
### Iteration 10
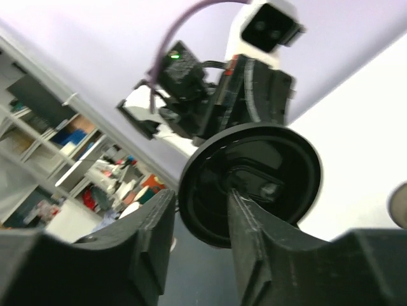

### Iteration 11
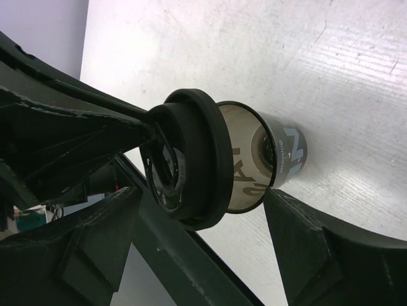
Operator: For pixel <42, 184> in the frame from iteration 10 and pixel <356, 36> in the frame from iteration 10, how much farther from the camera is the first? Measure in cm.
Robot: Pixel <42, 184> in the frame from iteration 10 is 304.7cm farther back.

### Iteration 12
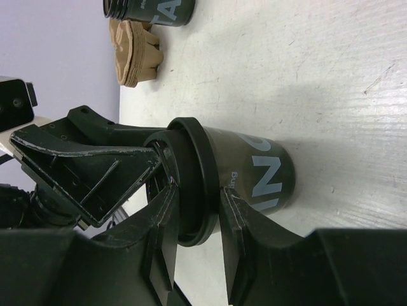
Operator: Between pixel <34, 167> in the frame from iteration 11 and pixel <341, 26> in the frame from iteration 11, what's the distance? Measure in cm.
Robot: Just about 25.2cm.
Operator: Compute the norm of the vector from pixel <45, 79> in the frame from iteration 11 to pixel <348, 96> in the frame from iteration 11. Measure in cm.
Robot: Just about 22.4cm.
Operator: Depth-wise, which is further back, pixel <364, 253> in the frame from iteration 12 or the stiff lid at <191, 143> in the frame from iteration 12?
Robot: The farther one is the stiff lid at <191, 143> in the frame from iteration 12.
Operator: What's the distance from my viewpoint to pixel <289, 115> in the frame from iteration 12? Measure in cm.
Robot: 20.8cm, roughly.
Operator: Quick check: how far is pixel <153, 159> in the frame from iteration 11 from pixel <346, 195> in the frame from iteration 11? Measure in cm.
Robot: Somewhere around 17.4cm.
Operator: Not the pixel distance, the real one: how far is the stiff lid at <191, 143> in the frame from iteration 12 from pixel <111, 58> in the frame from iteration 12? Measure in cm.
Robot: Just about 73.3cm.
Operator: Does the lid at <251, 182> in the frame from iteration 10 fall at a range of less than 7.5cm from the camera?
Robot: No.
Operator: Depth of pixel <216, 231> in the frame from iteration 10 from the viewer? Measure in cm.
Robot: Roughly 15.7cm from the viewpoint.
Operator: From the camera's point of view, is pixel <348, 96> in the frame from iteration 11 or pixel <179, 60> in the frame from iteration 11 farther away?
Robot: It's pixel <179, 60> in the frame from iteration 11.
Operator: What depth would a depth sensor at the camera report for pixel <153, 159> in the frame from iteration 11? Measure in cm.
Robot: Maybe 16.8cm.
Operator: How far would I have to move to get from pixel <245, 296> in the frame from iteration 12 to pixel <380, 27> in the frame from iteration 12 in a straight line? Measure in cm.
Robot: Roughly 16.9cm.
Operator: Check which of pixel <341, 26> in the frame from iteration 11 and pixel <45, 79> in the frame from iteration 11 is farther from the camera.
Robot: Pixel <341, 26> in the frame from iteration 11, it's more distant.
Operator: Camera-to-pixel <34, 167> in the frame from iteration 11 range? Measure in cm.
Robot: Looks like 12.3cm.
